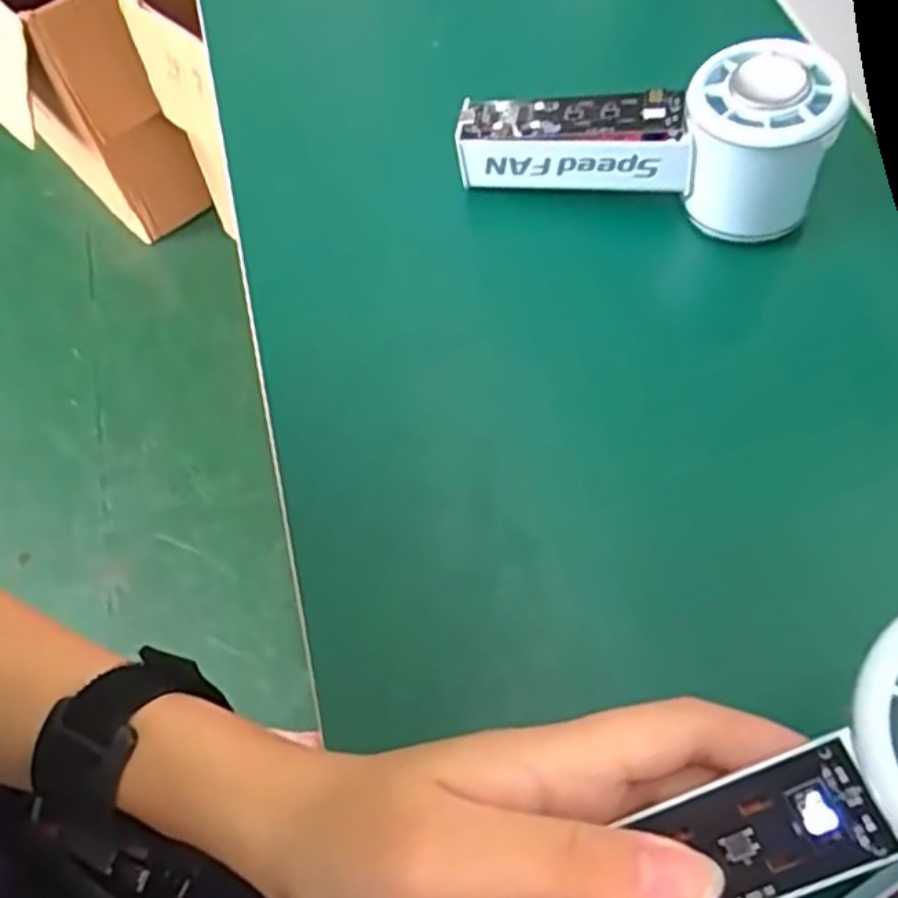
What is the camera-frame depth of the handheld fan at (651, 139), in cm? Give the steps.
Edges: (462, 184), (850, 104)
True span parallel to the image plane ≈ 16.7 cm
Span in pixels = sqrt((850 - 462)^2 + (184 - 104)^2) = 396 px
Focal length ≈ 800 px
Depth = focal length * true span / span in pixels = 800 * 16.7 / 396 = 33.7 cm
